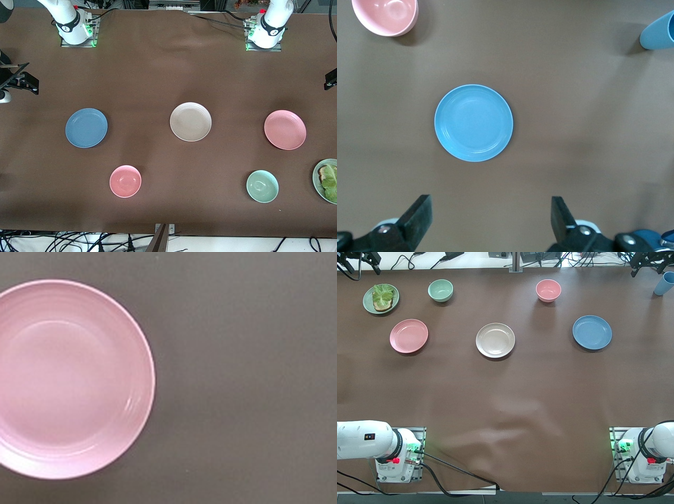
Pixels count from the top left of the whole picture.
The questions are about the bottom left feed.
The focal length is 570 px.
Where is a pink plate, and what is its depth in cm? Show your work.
Position in the image: (52, 380)
Edges: (54, 280), (54, 479)
Apparent size = 479 − 280 = 199 px
Real size ≈ 19.8 cm
Depth = focal length × real size / apparent size = 570 × 19.8 / 199 = 56.7 cm
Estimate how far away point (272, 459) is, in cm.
59.0
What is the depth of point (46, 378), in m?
0.578
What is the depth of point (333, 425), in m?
0.582
